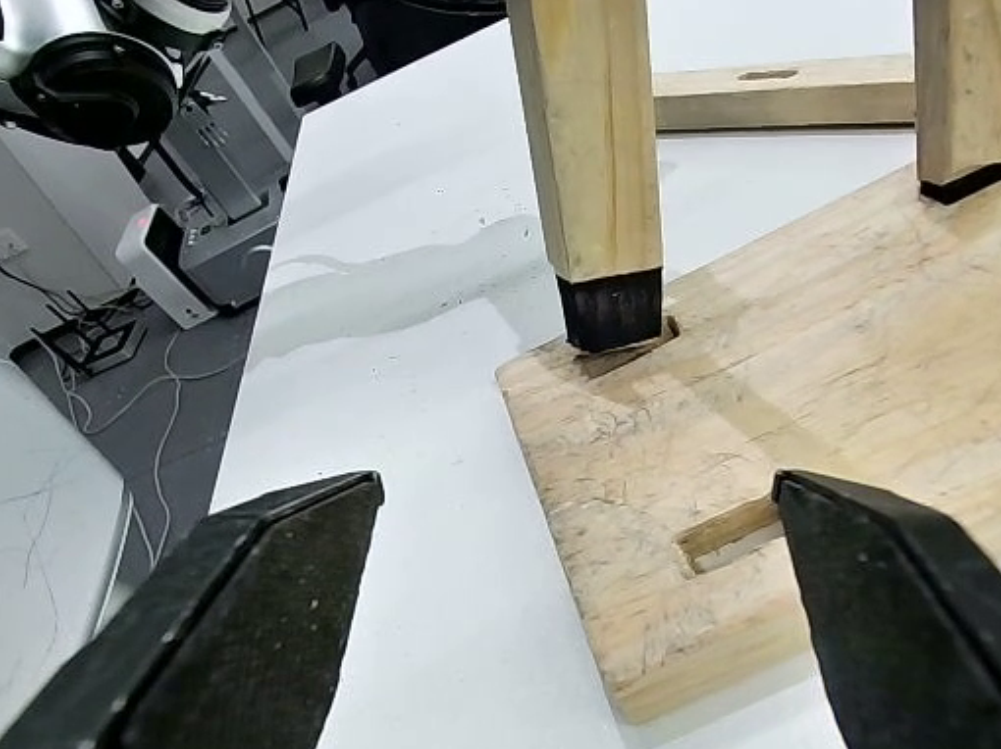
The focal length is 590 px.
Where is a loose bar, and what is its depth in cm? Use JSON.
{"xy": [784, 93], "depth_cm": 29.8}
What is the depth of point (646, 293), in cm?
20.8
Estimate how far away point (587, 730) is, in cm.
16.5
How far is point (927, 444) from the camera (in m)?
0.157
